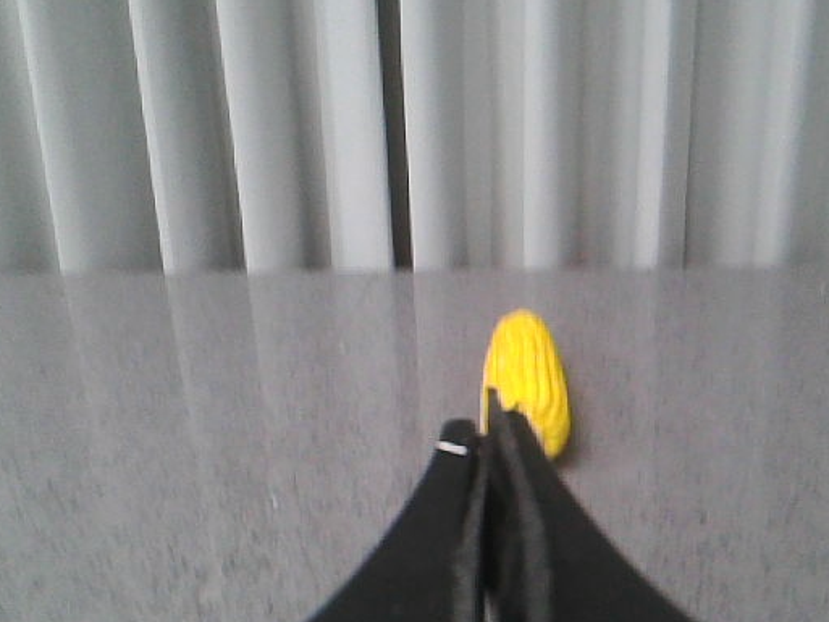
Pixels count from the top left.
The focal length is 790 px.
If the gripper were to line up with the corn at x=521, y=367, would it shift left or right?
The corn at x=521, y=367? right.
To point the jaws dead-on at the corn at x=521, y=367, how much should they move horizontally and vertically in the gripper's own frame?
Move 22 mm to the right and 154 mm down.
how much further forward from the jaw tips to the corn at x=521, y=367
Approximately 321 mm.
